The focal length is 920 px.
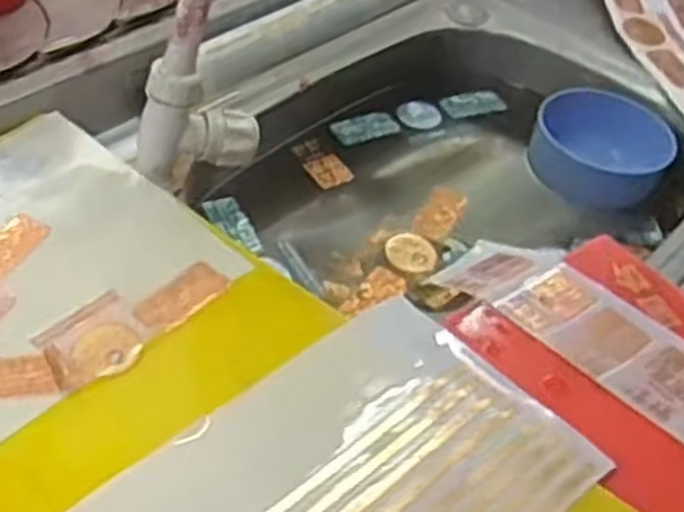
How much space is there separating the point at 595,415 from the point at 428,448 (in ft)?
0.35

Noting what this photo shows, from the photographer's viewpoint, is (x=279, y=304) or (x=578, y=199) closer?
(x=279, y=304)

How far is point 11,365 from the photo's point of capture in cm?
51.0

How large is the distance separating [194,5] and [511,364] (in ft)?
0.95

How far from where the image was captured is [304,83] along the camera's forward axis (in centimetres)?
77.2

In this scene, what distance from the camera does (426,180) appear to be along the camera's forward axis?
0.92 meters

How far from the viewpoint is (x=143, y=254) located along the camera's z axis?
1.915 feet

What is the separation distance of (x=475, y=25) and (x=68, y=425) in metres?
0.57

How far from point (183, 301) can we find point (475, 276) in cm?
19.7

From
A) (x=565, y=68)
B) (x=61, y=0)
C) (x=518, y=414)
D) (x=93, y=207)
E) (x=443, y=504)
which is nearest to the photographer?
(x=443, y=504)

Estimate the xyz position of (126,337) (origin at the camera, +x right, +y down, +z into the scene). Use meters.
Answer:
(-0.127, 0.048, 0.536)

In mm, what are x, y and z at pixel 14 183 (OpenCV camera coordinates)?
(-221, -48, 601)

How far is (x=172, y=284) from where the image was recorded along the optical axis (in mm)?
570

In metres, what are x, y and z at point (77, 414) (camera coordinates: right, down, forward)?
(-0.143, 0.086, 0.492)

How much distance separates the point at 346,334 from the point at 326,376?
1.06 inches

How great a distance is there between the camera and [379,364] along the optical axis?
544 millimetres

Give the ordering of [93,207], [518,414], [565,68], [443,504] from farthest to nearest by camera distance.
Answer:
[565,68] → [93,207] → [518,414] → [443,504]

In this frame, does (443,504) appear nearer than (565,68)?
Yes

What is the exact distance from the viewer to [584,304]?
0.61 m

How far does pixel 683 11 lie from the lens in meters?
0.94

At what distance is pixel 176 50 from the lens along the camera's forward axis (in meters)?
0.58

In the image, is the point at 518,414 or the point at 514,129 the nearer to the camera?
the point at 518,414

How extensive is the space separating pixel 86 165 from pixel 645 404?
0.38 m
